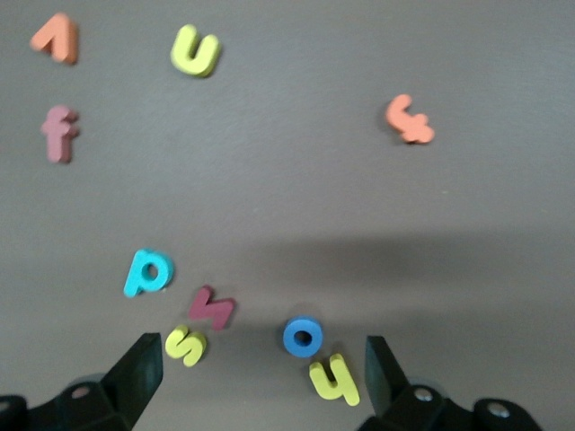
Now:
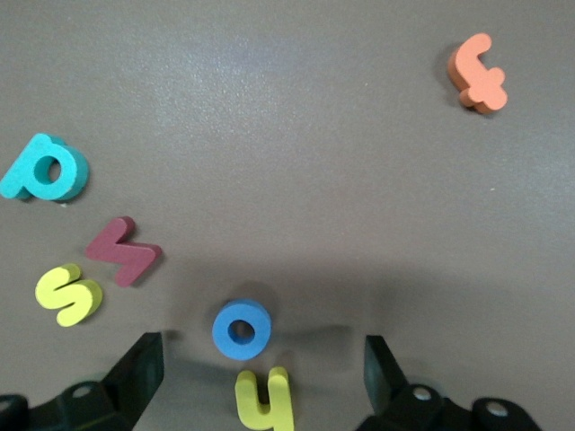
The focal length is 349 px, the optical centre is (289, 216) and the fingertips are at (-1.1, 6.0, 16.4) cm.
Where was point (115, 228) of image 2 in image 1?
[203, 295]
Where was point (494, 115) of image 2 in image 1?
[428, 145]
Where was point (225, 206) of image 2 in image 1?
[266, 260]
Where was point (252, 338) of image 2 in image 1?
[311, 340]
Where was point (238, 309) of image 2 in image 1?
[296, 324]
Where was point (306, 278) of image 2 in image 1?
[335, 290]
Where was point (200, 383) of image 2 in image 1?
[286, 379]
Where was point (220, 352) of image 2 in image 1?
[293, 355]
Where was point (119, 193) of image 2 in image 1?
[195, 272]
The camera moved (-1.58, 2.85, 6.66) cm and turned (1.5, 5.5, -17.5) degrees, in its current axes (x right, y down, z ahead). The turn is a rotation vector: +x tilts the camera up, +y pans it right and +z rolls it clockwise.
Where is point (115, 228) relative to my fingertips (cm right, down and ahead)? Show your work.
In image 1: (203, 295)
Lens distortion: small
With the camera's turn undone = (203, 295) rotated by (-1.5, -5.5, 17.5) degrees = (144, 271)
Shift in y = 271 − 228 = 43 px
Pixels from centre = 271 − 216 = 55 px
Depth = (focal length × move down − pixels from centre × move ahead) ÷ shift = (349 × 2.85 − 55 × 6.66) ÷ 43 = (994.65 − 366.3) ÷ 43 = 628.35 ÷ 43 = 14.6 cm
Right of the camera = (x − centre x) × depth ÷ focal length = (115 − 289) × 14.6 ÷ 349 = -7.3 cm
Down from the camera = (y − centre y) × depth ÷ focal length = (228 − 216) × 14.6 ÷ 349 = 0.5 cm
From the fingertips = (right, down, depth) − fingertips = (-7.3, 0.5, 14.6) − (-1.1, 6.0, 16.4) = (-6.2, -5.5, -1.8) cm
Is that point where the fingertips would close? no
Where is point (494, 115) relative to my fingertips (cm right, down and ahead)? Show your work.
In image 1: (428, 145)
Lens distortion: small
With the camera's turn undone = (428, 145) rotated by (-1.5, -5.5, 17.5) degrees = (403, 195)
Shift in x = 403 − 494 = -91 px
Pixels from centre = 403 − 289 = 114 px
Depth = (focal length × move right − pixels from centre × move ahead) ÷ shift = (349 × (-1.58) − 114 × 6.66) ÷ (-91) = (-551.42 − 759.24) ÷ (-91) = -1310.66 ÷ (-91) = 14.4 cm
Right of the camera = (x − centre x) × depth ÷ focal length = (494 − 289) × 14.4 ÷ 349 = 8.5 cm
Down from the camera = (y − centre y) × depth ÷ focal length = (115 − 216) × 14.4 ÷ 349 = -4.2 cm
From the fingertips = (right, down, depth) − fingertips = (8.5, -4.2, 14.4) − (-1.1, 6.0, 16.4) = (9.6, -10.2, -2.0) cm
Is that point where the fingertips would close? no
